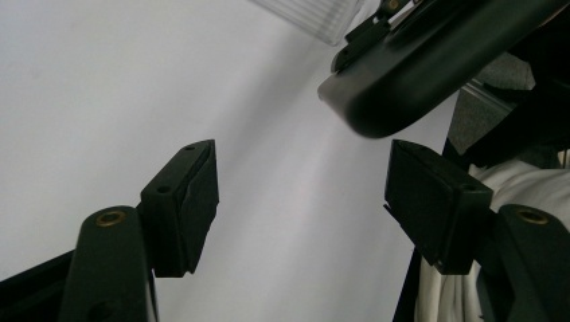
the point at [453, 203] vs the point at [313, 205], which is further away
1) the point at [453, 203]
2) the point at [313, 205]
2) the point at [313, 205]

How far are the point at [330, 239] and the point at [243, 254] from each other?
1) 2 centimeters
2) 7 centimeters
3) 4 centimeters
2) 7 centimeters

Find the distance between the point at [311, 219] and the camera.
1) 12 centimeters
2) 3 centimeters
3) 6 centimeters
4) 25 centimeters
4) 25 centimeters

